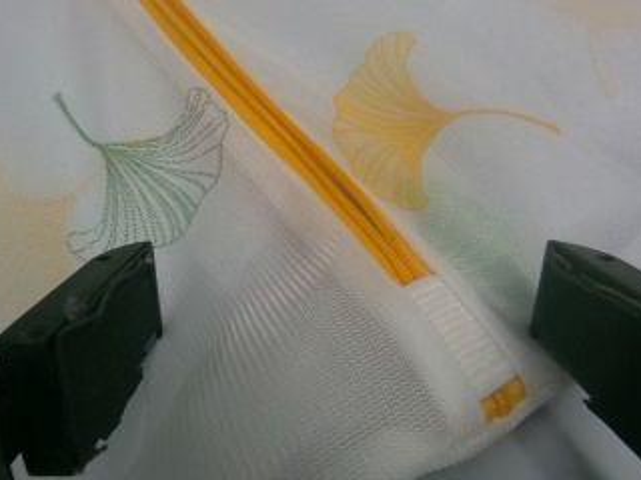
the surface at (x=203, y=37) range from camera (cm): 13.4
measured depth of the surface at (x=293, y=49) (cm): 13.4
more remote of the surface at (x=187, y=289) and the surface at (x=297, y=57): surface at (x=297, y=57)
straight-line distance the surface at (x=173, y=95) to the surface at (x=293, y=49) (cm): 3.9
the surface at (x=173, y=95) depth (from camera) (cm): 12.5
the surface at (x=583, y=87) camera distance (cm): 12.8
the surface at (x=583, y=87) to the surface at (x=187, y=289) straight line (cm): 12.4
